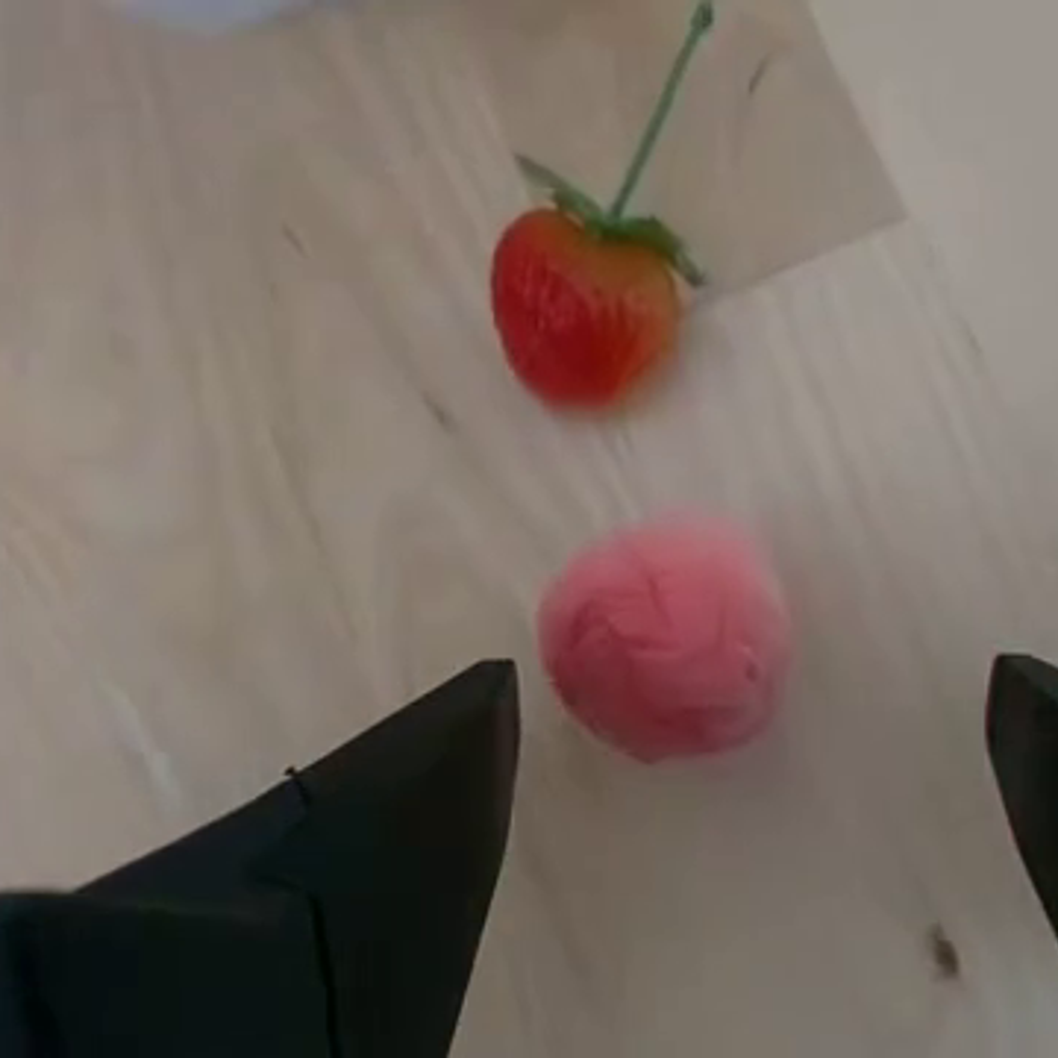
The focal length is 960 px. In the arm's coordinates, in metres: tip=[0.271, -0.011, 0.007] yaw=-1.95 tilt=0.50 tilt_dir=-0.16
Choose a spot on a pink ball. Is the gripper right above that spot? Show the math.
Pink ball: at (662, 633)
Where the gripper would land: (751, 694)
Gap right in the picture ~ -0.009 m
Gap up in the picture ~ 0.006 m
Picture right, in the arm's axes = (cos(yaw), sin(yaw)) = (cos(-1.95), sin(-1.95)) = (-0.370, -0.929)
Picture up, in the arm's axes = (-sin(yaw), cos(yaw)) = (0.929, -0.370)
Move = gap right * picture right + gap up * picture up = -0.009 * (-0.370, -0.929) + 0.006 * (0.929, -0.370) = (0.009, 0.006) m
Target = tip + move = (0.271, -0.011) + (0.009, 0.006) = (0.280, -0.005) m
Length of the move = sqrt(0.009**2 + 0.006**2) = 0.011 m
Lined up (within 0.02 m)? 0.011 < 0.02, so yes
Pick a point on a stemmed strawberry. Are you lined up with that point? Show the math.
Stemmed strawberry: at (586, 301)
Where the gripper would land: (751, 694)
Gap right in the picture ~ -0.020 m
Gap up in the picture ~ 0.047 m
Picture right, in the arm's axes = (cos(yaw), sin(yaw)) = (cos(-1.95), sin(-1.95)) = (-0.370, -0.929)
Picture up, in the arm's axes = (-sin(yaw), cos(yaw)) = (0.929, -0.370)
Move = gap right * picture right + gap up * picture up = -0.020 * (-0.370, -0.929) + 0.047 * (0.929, -0.370) = (0.051, 0.001) m
Target = tip + move = (0.271, -0.011) + (0.051, 0.001) = (0.322, -0.010) m
Length of the move = sqrt(0.051**2 + 0.001**2) = 0.051 m
Lined up (within 0.02 m)? 0.051 >= 0.02, so no
